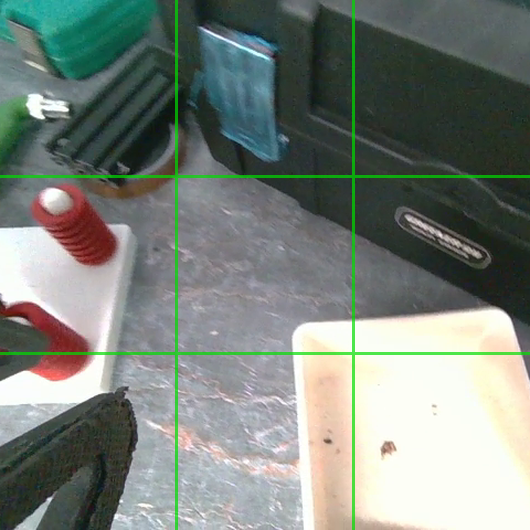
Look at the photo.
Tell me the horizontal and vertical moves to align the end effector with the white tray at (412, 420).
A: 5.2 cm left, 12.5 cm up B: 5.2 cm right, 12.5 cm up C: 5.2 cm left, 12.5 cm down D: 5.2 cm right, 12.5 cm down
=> D
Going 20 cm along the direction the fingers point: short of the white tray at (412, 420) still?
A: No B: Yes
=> A
